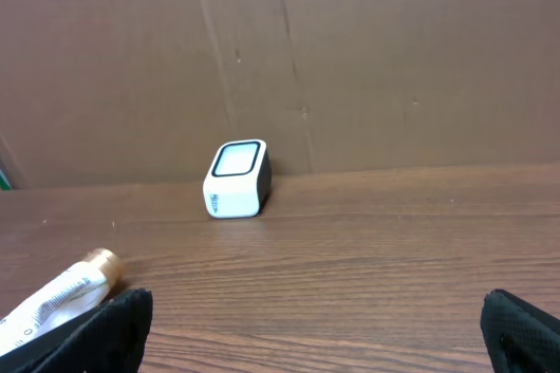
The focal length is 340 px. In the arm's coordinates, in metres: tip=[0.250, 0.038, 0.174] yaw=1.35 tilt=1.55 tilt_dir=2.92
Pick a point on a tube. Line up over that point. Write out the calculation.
Tube: at (76, 291)
Spot straight below the gripper: below the picture
Offset right in the picture ≈ -0.280 m
Offset up in the picture ≈ 0.207 m
Picture right, in the arm's axes = (cos(yaw), sin(yaw)) = (cos(1.35), sin(1.35)) = (0.219, 0.976)
Picture up, in the arm's axes = (-sin(yaw), cos(yaw)) = (-0.976, 0.219)
Move = offset right · picture right + offset up · picture up = -0.280 · (0.219, 0.976) + 0.207 · (-0.976, 0.219) = (-0.263, -0.228) m
Target = tip + move = (0.250, 0.038) + (-0.263, -0.228) = (-0.013, -0.190) m
Distance to move = √((-0.263)² + (-0.228)²) = 0.348 m
Lined up before moving (within 0.02 m)? 0.348 ≥ 0.02, so no
